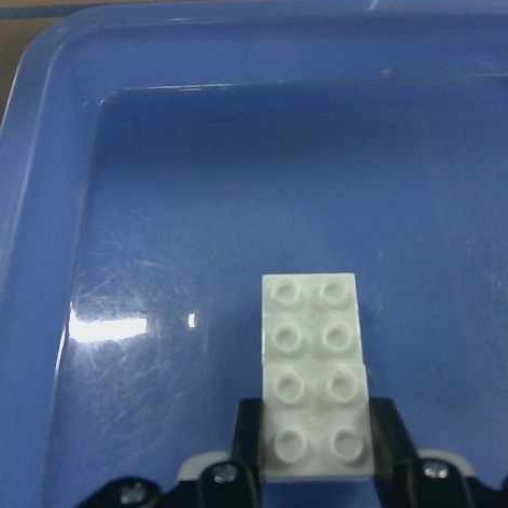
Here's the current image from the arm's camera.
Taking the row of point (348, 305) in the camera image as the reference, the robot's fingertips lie below it.
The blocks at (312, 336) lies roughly 3 centimeters from the fingertips.
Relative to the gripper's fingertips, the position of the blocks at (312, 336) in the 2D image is higher.
